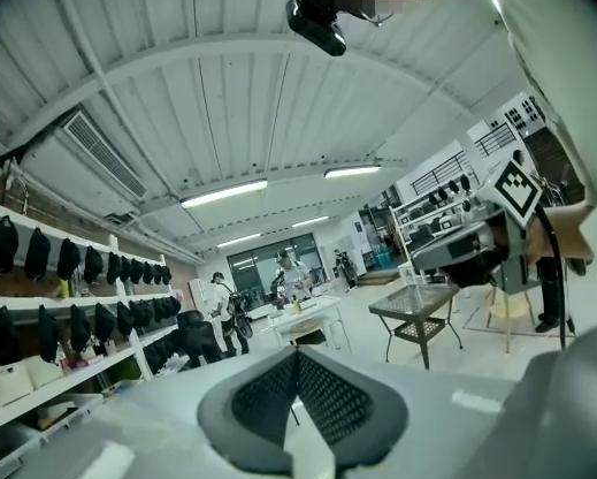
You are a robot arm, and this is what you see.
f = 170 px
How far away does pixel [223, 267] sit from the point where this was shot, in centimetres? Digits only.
473.7
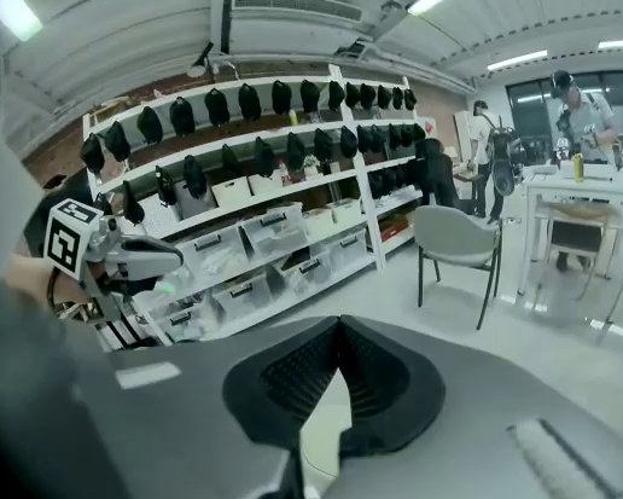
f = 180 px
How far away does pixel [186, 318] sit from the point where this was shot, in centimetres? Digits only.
120.0
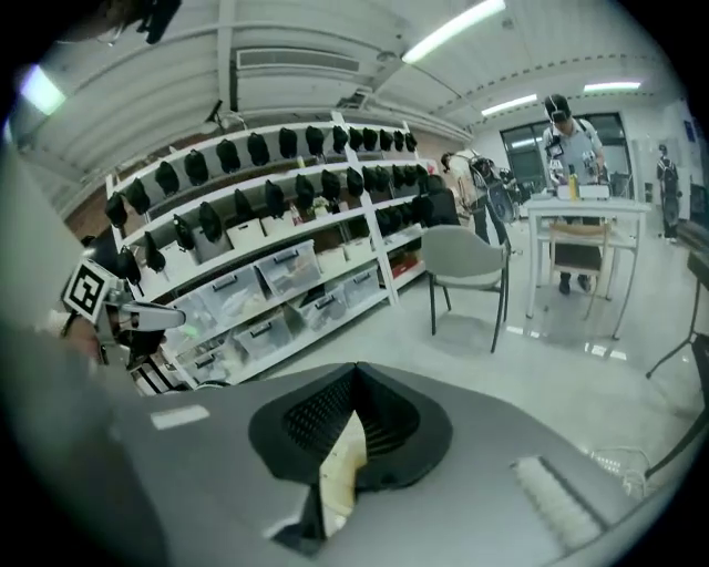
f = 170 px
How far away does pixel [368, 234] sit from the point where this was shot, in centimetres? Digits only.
184.1
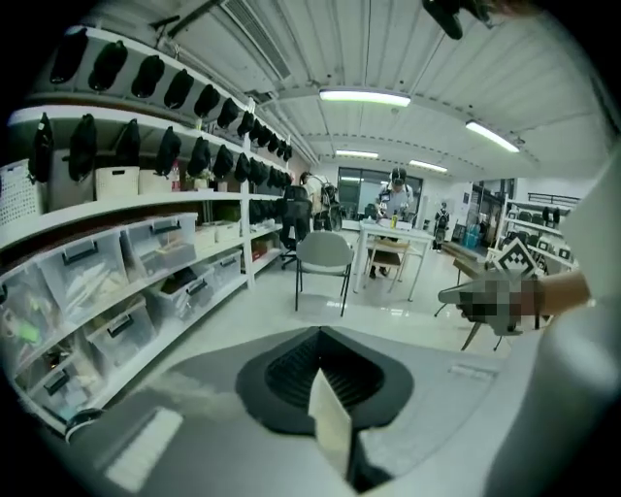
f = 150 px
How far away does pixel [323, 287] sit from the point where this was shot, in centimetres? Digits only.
172.9
